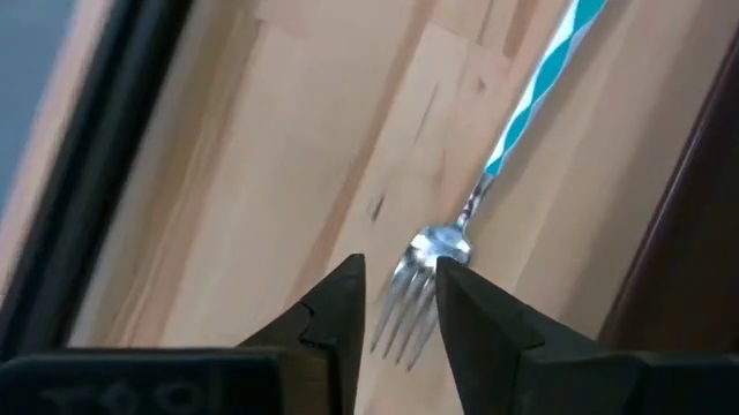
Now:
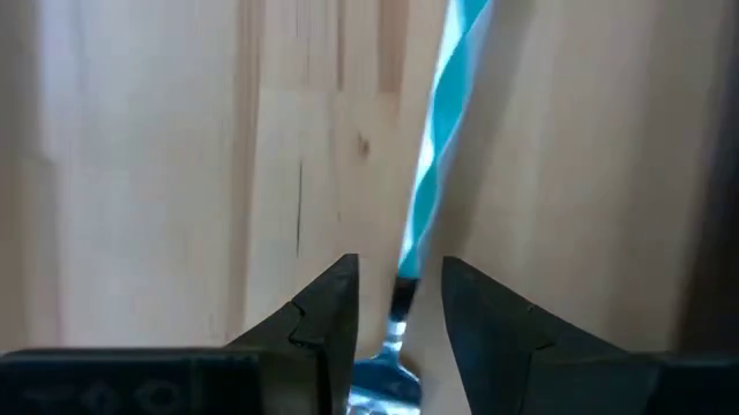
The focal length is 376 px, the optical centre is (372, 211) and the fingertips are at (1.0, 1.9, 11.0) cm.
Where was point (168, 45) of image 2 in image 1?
out of view
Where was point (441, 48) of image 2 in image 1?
[555, 34]
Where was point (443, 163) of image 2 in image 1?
[535, 108]
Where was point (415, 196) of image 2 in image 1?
[509, 126]
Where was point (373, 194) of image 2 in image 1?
[477, 121]
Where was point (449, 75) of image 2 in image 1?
[556, 55]
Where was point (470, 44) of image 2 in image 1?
[575, 39]
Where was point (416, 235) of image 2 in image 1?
[503, 150]
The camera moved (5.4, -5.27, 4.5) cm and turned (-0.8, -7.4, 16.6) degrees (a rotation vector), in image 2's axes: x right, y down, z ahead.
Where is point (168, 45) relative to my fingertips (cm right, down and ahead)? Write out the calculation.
Match in image 1: out of view, so can't triangulate
Depth ~ 11.5 cm
Right of the camera = (x - centre x) * depth / focal length = (168 - 372) * 11.5 / 376 = -6.2 cm
Down from the camera = (y - centre y) * depth / focal length = (45 - 211) * 11.5 / 376 = -5.1 cm
From the fingertips = (right, down, depth) - fingertips = (-6.2, -5.1, 11.5) - (1.0, 1.9, 11.0) = (-7.2, -7.0, 0.5) cm
If I closed now, would that point be between the fingertips? no
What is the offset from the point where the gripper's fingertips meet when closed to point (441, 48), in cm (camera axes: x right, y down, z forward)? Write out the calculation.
Match in image 1: (555, 34)
Lens distortion: small
Without the rotation = (555, 34) rotated by (0.8, 7.4, -16.6) degrees = (555, -40)
Disparity in x = 555 - 441 = 114 px
Pixels from centre = 555 - 372 = 183 px
Depth = (focal length * move right - pixels from centre * move ahead) / disparity = (376 * 5.4 - 183 * 4.5) / 114 = (2030.4 - 823.5) / 114 = 1206.9 / 114 = 10.6 cm
Right of the camera = (x - centre x) * depth / focal length = (441 - 372) * 10.6 / 376 = 1.9 cm
Down from the camera = (y - centre y) * depth / focal length = (48 - 211) * 10.6 / 376 = -4.6 cm
From the fingertips = (right, down, depth) - fingertips = (1.9, -4.6, 10.6) - (1.0, 1.9, 11.0) = (0.9, -6.5, -0.4) cm
If I closed now, would that point be between the fingertips? no
